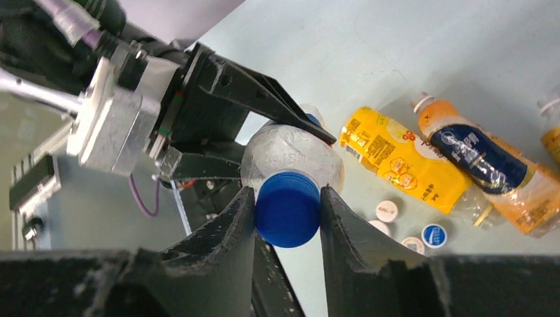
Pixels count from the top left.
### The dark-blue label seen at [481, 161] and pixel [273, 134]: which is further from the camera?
dark-blue label seen at [481, 161]

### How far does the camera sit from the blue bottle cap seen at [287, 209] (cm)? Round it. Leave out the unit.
14

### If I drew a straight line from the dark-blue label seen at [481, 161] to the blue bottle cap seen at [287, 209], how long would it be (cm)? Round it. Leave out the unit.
32

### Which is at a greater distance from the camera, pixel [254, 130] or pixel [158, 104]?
pixel [254, 130]

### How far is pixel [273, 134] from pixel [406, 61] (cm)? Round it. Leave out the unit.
38

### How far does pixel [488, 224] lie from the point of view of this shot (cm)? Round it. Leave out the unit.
37

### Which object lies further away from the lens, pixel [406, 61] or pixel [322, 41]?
pixel [322, 41]

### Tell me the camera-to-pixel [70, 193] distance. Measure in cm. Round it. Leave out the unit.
75

